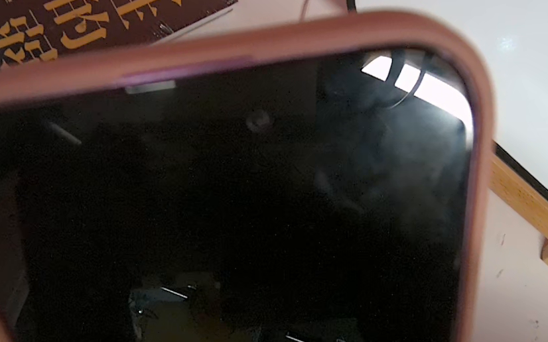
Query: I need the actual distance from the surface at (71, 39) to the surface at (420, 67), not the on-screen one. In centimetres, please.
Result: Around 26.1 centimetres.
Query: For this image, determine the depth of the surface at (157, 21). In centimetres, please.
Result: Around 29.4 centimetres.
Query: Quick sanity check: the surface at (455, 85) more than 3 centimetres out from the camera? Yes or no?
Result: Yes.
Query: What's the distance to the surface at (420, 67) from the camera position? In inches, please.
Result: Around 2.4 inches.
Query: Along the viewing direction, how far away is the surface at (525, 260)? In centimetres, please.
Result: Around 40.4 centimetres.
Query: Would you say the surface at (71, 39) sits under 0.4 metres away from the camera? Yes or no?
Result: Yes.
